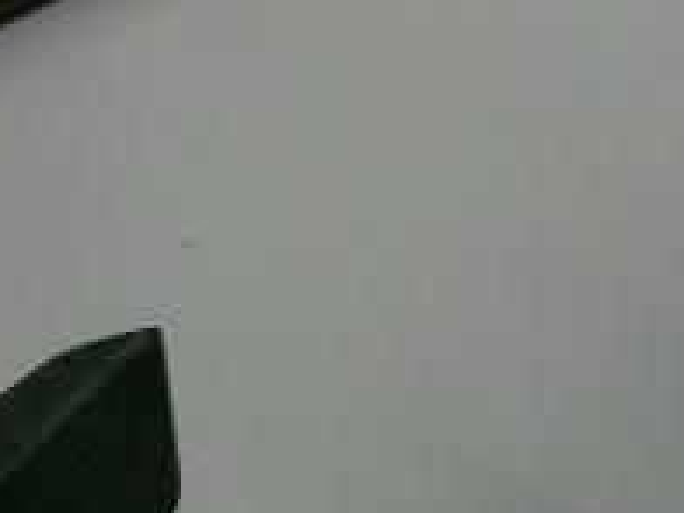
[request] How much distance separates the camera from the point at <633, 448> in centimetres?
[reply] 19.2 cm
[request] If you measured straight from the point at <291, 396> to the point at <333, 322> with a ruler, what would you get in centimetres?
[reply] 3.0 cm
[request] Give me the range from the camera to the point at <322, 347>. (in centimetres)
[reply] 24.3 cm
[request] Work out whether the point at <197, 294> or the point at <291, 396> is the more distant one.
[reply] the point at <197, 294>
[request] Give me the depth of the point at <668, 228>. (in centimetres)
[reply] 24.9 cm
